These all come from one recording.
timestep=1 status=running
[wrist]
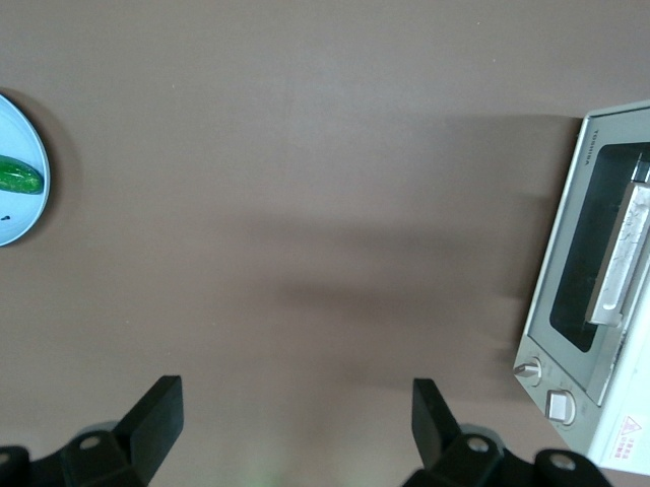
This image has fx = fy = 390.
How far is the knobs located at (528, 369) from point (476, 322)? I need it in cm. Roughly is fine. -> 10 cm
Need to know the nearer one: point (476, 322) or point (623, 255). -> Point (623, 255)
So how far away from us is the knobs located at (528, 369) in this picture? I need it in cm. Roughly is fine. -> 49 cm
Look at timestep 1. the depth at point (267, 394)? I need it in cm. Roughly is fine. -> 61 cm
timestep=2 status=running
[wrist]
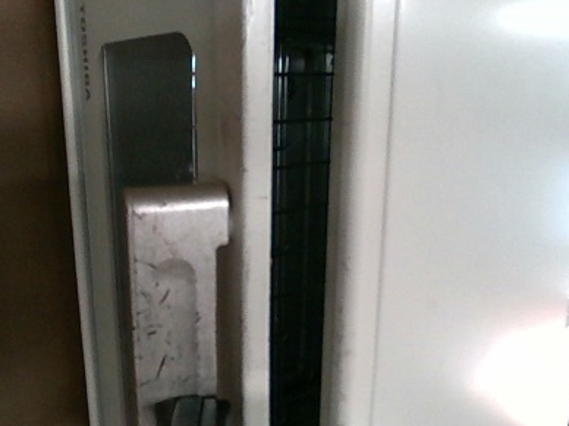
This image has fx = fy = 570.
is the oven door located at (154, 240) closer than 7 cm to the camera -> No
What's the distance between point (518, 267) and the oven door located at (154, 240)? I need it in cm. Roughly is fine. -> 16 cm
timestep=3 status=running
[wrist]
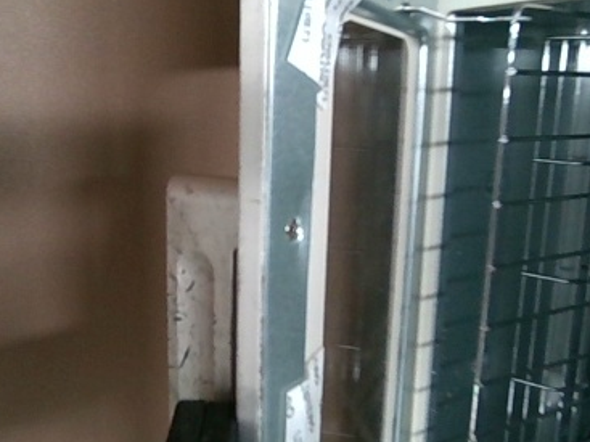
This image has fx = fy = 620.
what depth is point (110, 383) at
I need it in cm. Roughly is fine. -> 26 cm
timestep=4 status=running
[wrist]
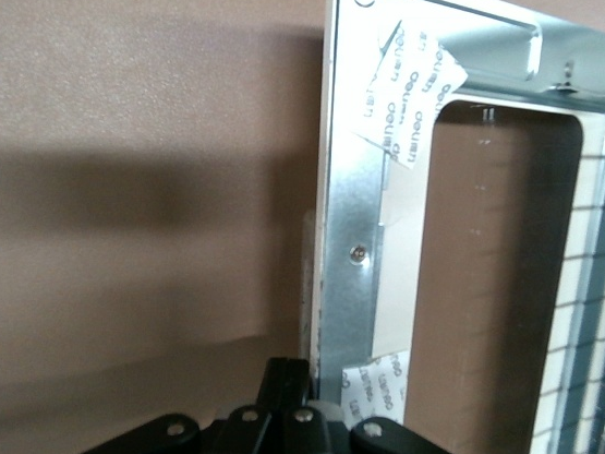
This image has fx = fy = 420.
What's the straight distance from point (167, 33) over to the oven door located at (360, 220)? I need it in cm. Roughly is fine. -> 9 cm
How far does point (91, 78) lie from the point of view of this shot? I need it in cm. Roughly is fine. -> 14 cm
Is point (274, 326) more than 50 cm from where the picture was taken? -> No
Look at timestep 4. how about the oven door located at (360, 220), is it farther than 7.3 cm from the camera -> Yes
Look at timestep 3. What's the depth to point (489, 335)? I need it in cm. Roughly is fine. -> 33 cm
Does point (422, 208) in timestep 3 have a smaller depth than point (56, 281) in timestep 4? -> No
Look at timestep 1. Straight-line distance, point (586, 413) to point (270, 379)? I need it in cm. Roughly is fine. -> 41 cm
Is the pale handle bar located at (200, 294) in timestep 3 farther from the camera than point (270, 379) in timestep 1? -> No
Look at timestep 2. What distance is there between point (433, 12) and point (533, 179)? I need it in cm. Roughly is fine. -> 10 cm
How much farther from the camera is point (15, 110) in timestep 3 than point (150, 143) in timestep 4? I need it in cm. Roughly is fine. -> 6 cm
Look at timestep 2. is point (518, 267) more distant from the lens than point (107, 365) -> No
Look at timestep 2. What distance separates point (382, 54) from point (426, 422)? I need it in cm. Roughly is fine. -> 13 cm
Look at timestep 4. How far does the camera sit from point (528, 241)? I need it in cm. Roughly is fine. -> 23 cm
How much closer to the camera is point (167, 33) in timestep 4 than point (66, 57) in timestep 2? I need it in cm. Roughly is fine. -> 11 cm
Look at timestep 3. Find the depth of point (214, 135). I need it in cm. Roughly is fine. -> 26 cm
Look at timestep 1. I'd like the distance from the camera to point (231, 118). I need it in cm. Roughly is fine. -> 52 cm
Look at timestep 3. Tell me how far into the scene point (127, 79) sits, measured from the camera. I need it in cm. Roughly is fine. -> 24 cm
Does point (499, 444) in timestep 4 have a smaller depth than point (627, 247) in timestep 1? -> Yes
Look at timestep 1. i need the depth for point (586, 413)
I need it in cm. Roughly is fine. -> 40 cm
